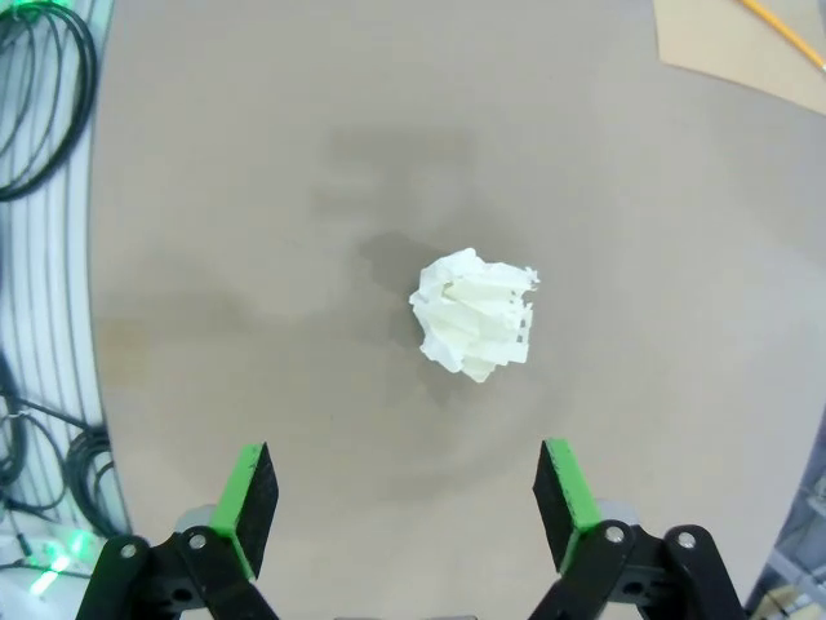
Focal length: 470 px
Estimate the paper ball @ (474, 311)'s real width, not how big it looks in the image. About 6.6 centimetres, judging by the image.
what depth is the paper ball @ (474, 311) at That's 23.8 centimetres.
